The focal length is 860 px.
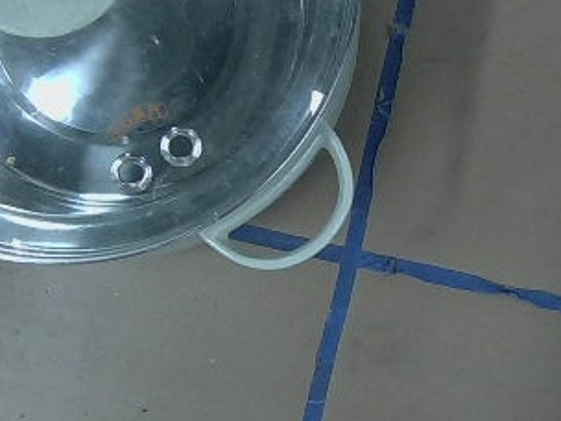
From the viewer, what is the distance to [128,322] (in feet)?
1.60

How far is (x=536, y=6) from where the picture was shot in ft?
1.56

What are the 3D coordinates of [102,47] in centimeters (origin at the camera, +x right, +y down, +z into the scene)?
(-9.2, -8.5, 45.2)

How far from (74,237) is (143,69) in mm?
125

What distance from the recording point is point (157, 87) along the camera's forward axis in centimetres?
45.4

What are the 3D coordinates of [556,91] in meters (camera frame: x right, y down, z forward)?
(0.157, -0.068, 0.476)

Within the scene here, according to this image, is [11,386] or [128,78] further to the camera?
[11,386]

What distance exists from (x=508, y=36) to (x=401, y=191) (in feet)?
0.35

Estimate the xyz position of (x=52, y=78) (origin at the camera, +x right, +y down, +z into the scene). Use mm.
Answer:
(-117, -68, 450)

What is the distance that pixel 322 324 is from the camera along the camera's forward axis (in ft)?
1.59

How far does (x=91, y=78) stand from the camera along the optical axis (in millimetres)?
453

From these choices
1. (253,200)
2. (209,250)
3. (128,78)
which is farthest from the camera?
(209,250)

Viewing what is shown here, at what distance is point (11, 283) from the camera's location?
1.601 ft

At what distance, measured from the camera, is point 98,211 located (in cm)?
37.0

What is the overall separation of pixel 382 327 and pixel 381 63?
0.490 ft

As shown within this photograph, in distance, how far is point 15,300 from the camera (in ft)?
1.60

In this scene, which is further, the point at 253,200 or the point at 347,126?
the point at 347,126

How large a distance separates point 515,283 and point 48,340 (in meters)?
0.26

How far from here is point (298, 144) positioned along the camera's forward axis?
353mm

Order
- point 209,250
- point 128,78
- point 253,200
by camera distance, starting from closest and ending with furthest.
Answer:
point 253,200 → point 128,78 → point 209,250

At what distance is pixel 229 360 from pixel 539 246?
0.614 ft

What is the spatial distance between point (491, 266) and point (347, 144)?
0.352ft
